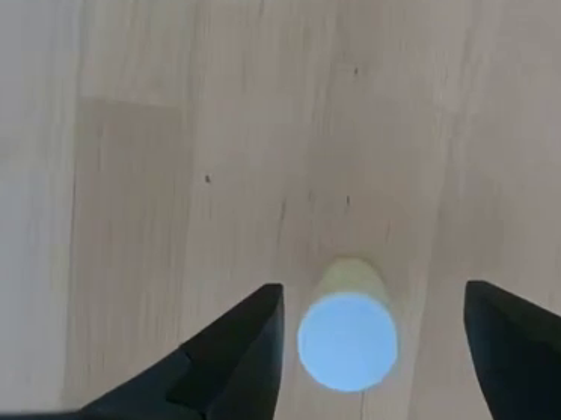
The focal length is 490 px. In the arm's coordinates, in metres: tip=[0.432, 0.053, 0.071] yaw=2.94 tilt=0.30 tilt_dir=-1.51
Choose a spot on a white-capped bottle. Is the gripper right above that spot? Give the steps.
White-capped bottle: pixel (349, 340)
Spot straight below the gripper: (377, 267)
Gap right in the image ≈ -0.007 m
Gap up in the image ≈ -0.013 m
Image right, in the arm's axes = (cos(yaw), sin(yaw)) = (cos(2.94), sin(2.94)) = (-0.980, 0.200)
Image up, in the arm's axes = (-sin(yaw), cos(yaw)) = (-0.200, -0.980)
Move = gap right * image right + gap up * image up = -0.007 * (-0.980, 0.200) + (-0.013) * (-0.200, -0.980) = (0.009, 0.011) m
Goal = tip + move = (0.432, 0.053) + (0.009, 0.011) = (0.441, 0.064) m
Length of the move = sqrt(0.009^2 + 0.011^2) = 0.014 m
Lined up (within 0.02 m)? 0.014 < 0.02, so yes
